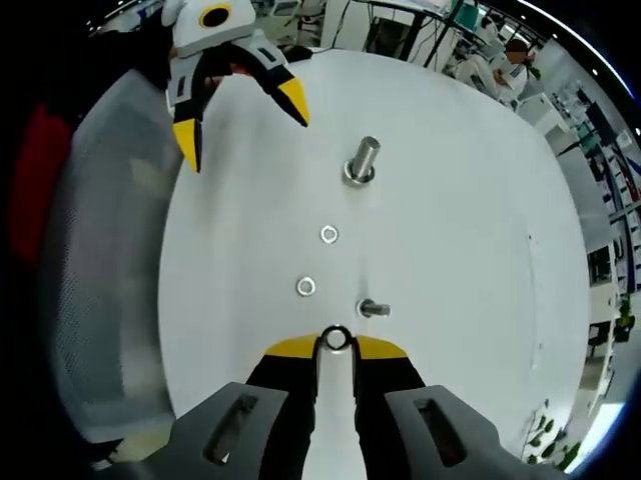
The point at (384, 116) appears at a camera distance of 29 cm.
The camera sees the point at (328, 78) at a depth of 30 cm.
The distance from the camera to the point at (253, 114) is 26 cm.
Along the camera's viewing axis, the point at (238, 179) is 23 cm out.
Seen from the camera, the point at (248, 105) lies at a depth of 27 cm.
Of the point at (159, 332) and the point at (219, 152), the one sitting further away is the point at (219, 152).
